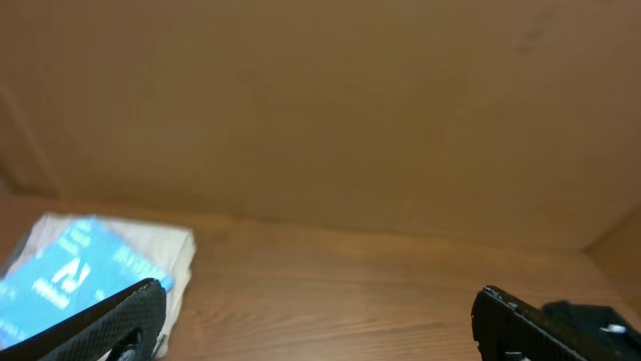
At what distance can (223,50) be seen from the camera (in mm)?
542

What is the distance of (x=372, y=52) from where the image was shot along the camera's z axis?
1.824 ft

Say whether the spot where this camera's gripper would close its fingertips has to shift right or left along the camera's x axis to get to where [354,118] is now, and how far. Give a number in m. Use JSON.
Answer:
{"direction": "right", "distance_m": 0.065}

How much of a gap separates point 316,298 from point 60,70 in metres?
0.644

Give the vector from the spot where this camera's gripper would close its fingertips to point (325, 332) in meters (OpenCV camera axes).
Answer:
(0.007, 0.271, 0.560)

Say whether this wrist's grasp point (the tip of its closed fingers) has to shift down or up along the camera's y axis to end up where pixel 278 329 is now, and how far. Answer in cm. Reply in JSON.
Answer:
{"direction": "down", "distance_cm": 25.7}

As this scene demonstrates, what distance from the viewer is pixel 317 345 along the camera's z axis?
24.95 inches

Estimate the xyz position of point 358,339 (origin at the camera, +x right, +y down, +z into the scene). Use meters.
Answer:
(0.074, 0.322, 0.661)

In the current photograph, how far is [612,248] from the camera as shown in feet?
3.146

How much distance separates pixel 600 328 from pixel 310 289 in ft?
2.460

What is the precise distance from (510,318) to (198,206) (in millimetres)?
804

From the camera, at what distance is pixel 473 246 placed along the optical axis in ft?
3.111

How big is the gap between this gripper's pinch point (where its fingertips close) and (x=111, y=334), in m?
0.052

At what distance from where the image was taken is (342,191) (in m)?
0.792

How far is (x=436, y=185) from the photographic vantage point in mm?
791

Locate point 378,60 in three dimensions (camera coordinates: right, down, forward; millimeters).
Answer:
(98, -211, 567)

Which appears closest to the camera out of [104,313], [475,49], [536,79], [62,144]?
[104,313]

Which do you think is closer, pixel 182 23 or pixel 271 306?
pixel 182 23

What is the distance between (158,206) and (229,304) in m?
0.312

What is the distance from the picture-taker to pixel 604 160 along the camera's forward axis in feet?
2.504

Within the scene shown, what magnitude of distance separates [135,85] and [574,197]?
1055 mm

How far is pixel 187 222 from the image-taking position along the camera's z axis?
776mm

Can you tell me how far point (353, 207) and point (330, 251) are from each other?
0.125 meters

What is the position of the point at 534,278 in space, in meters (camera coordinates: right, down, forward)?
(0.600, 0.273, 0.911)

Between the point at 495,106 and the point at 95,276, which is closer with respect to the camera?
the point at 95,276

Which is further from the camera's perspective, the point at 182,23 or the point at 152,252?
the point at 152,252

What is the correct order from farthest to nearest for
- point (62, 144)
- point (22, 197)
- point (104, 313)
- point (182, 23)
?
point (22, 197)
point (62, 144)
point (182, 23)
point (104, 313)
